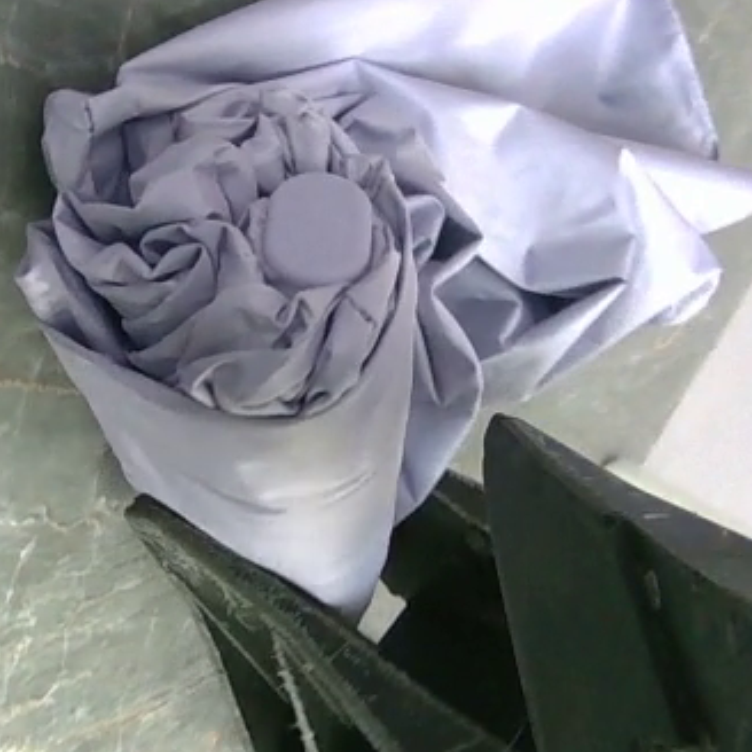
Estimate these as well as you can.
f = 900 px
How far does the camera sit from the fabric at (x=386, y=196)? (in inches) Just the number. 5.9
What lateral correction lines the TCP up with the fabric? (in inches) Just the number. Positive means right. +1.0
